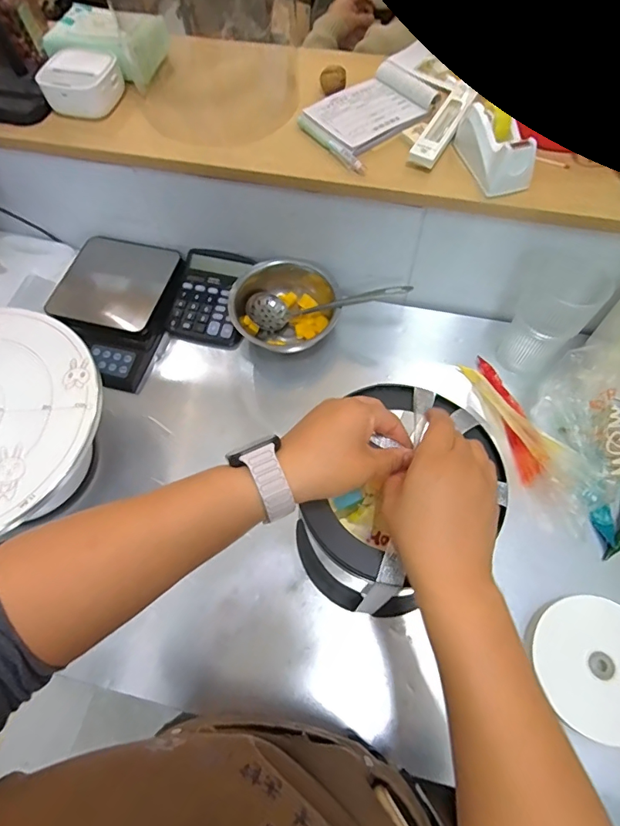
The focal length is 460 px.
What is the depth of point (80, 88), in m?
0.609
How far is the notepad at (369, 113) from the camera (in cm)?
62.4
